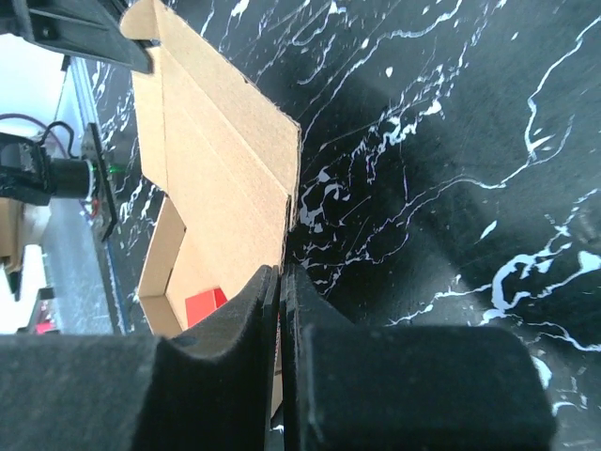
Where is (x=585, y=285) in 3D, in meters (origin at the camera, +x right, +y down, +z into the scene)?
(0.113, 0.022, 0.145)

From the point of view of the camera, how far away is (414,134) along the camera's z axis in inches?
7.72

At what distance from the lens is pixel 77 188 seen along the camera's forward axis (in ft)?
1.828

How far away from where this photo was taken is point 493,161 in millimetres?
168

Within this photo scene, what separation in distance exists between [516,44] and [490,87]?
1.9 cm

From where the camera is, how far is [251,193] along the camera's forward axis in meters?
0.179

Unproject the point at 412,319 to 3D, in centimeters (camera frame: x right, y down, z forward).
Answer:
(6.0, 4.9, 19.9)

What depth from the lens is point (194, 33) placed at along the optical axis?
206 millimetres

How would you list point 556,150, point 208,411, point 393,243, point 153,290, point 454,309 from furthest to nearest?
point 153,290 > point 393,243 > point 454,309 > point 556,150 > point 208,411

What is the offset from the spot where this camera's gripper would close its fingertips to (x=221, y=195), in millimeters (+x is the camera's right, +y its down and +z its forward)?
(-38, -36, 63)

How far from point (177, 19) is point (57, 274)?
82.4 cm

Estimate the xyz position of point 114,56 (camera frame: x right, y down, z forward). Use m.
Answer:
(-0.136, -0.125, 0.265)

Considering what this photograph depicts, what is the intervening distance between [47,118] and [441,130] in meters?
0.921

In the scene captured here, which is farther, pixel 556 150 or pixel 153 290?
pixel 153 290

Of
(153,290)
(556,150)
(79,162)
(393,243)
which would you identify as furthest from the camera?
(79,162)

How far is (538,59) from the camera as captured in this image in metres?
0.155

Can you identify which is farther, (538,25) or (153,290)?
(153,290)

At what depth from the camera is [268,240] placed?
171 mm

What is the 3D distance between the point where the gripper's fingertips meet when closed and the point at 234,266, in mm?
69

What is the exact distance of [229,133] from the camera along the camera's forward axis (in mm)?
191

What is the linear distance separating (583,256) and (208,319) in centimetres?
14.7

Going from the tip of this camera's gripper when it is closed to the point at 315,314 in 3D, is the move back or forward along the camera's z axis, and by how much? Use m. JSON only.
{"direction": "back", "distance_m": 0.060}

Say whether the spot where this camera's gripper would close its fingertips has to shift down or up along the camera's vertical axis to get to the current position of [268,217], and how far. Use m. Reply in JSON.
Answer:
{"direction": "up", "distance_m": 0.022}

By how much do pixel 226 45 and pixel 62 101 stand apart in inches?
24.97

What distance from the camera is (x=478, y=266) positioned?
0.571 ft

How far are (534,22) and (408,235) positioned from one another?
11.0cm

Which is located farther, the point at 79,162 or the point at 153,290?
the point at 79,162
